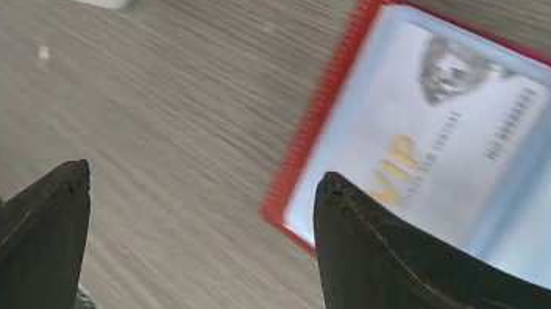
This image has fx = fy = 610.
1. Starting from the centre of the picture, which direction leads toward the red cover near (361, 22), right or left?
Right
2. Would taping a card over the right half of the image leave the pale printed credit card near (437, 131) mostly uncovered?
No
3. Should a person facing the camera turn left to look at the red cover near (361, 22)?
Yes
